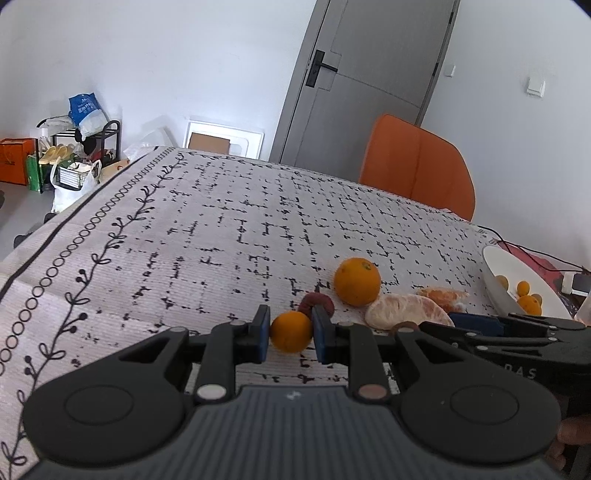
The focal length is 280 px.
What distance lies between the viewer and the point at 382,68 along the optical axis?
132.2 centimetres

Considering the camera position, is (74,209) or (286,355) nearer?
(286,355)

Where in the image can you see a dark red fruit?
(318, 302)

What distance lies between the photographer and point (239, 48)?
1211mm

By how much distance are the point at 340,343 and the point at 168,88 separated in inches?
66.67

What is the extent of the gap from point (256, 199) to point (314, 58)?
138.8 centimetres

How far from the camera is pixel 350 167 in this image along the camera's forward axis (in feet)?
5.505

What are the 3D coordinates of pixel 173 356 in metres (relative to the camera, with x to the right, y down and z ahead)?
(-0.037, 0.033, 0.074)

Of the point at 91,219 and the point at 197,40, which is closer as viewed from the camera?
the point at 91,219

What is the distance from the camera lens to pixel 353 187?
46.0 centimetres

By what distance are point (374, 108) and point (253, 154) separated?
78.5cm

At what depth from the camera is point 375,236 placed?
1.046ft

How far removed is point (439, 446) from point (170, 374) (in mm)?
71

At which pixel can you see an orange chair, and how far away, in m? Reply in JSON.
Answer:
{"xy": [417, 166], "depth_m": 0.762}

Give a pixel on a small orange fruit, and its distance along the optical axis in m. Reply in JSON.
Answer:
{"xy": [291, 331], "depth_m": 0.124}

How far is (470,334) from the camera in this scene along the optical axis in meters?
0.147

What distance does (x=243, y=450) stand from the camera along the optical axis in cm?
4.1

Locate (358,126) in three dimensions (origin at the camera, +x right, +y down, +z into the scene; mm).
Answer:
(389, -730, 1527)

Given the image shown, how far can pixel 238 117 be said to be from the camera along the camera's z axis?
1.450 metres

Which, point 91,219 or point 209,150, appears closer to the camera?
point 91,219
